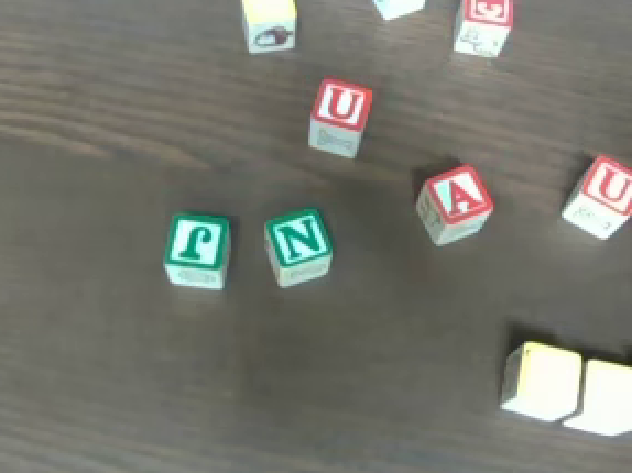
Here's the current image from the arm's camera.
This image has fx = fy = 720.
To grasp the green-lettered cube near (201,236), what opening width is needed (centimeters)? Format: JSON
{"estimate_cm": 3.1}
